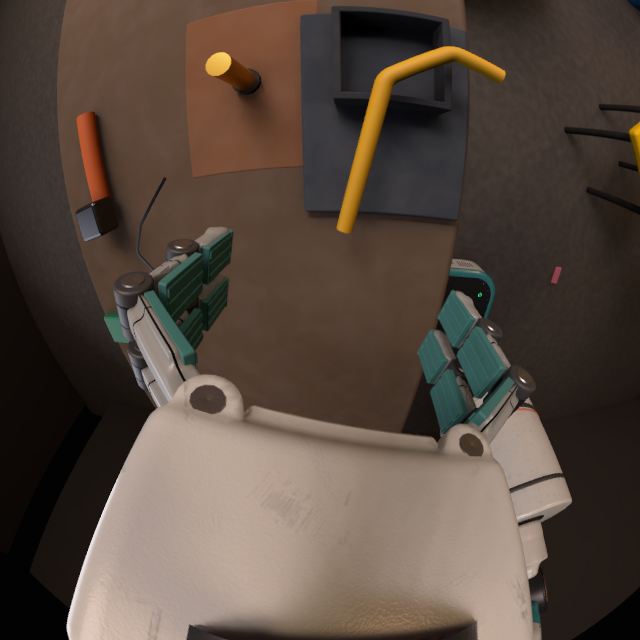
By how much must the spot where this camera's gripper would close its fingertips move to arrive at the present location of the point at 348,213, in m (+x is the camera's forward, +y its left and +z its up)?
(0.090, -0.017, 0.085)

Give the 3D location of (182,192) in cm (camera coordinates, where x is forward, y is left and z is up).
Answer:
(29.0, 17.4, 16.1)

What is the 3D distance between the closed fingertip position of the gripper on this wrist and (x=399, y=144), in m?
0.205

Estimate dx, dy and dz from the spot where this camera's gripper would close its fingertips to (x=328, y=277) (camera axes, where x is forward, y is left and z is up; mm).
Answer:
(198, -2, 41)

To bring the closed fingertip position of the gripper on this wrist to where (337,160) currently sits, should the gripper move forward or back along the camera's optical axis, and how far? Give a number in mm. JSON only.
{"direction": "forward", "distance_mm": 105}

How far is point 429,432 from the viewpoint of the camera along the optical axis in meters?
1.923

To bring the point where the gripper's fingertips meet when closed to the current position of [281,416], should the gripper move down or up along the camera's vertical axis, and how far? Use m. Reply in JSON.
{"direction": "down", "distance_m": 0.034}

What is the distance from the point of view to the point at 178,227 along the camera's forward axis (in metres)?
0.317

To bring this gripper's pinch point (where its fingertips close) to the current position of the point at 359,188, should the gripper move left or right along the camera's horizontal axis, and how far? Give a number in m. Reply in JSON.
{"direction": "right", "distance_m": 0.026}

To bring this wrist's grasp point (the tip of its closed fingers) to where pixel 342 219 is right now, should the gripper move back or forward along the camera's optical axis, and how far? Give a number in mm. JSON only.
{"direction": "forward", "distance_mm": 96}

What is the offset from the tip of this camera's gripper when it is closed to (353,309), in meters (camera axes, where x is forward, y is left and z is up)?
(0.223, -0.037, 0.001)

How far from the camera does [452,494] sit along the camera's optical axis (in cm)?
4.2

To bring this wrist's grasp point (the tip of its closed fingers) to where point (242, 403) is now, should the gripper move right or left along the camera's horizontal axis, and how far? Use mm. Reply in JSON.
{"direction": "left", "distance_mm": 25}

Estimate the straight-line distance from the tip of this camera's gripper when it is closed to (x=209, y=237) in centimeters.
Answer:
7.3

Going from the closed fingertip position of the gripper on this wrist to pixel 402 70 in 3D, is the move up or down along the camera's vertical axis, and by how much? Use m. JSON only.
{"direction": "up", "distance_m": 0.186}

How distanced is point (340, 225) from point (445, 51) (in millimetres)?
196

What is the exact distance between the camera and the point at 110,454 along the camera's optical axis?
5.387 ft

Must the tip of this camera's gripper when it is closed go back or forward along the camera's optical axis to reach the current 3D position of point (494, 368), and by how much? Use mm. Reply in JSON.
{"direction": "back", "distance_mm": 56}
